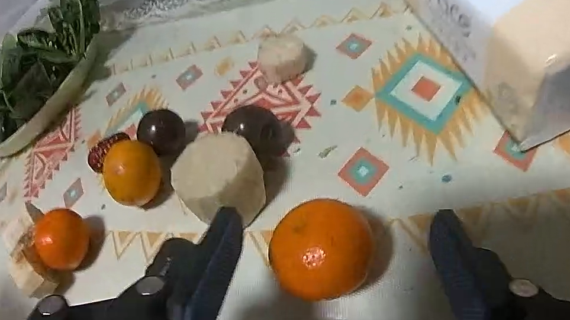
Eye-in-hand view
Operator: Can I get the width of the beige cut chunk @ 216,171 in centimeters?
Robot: 4.1 cm.
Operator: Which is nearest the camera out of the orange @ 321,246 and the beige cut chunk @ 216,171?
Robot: The orange.
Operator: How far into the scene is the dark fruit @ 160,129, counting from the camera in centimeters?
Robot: 17.8 cm.
